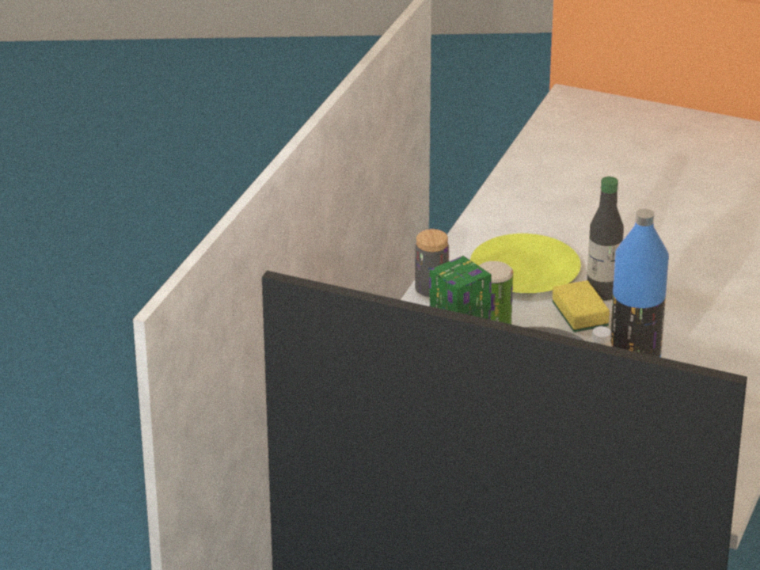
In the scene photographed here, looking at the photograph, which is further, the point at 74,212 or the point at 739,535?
the point at 74,212

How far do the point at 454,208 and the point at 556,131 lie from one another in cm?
148.9

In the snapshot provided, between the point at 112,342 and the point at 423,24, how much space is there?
1269mm

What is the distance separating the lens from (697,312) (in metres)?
4.067

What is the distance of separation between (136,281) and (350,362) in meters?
2.372

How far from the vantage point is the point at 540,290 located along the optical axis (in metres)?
4.098

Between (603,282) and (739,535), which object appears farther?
(603,282)

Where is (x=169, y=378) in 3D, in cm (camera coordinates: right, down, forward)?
(-35.9, 15.9, 392.6)

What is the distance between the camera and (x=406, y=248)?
16.409 ft

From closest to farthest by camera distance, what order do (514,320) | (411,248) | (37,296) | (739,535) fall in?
(739,535) → (514,320) → (411,248) → (37,296)

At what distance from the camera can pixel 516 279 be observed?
4148 mm

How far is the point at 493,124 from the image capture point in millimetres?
6466

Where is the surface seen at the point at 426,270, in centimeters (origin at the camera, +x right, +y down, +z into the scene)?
(8.2, -2.6, 407.2)

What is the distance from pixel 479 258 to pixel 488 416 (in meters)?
0.784

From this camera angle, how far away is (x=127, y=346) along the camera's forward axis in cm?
555.6

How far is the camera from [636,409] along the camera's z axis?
131.37 inches

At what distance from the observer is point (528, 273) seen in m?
4.166

